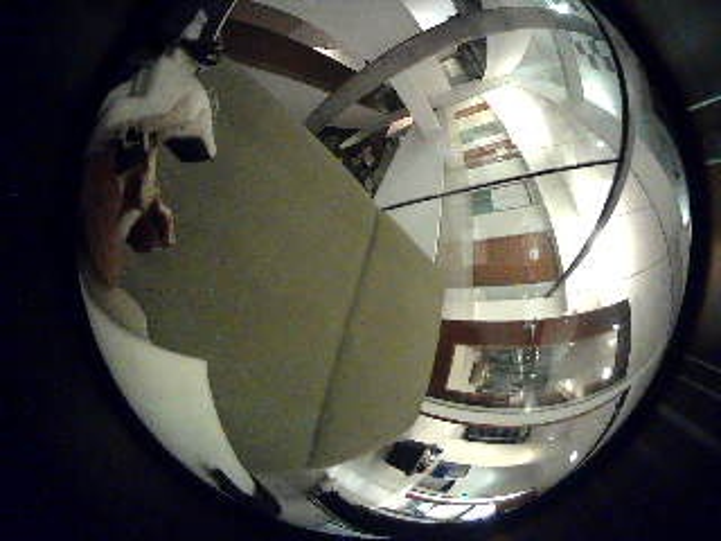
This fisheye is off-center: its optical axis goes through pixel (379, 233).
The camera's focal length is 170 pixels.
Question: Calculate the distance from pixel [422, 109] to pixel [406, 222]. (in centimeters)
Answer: 327.9

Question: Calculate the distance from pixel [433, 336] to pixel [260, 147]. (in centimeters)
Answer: 82.5

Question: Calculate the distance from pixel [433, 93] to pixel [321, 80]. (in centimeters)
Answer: 329.6

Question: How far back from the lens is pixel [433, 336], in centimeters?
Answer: 62.4

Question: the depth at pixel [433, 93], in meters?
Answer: 4.173

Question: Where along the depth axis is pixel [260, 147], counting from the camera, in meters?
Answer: 0.216

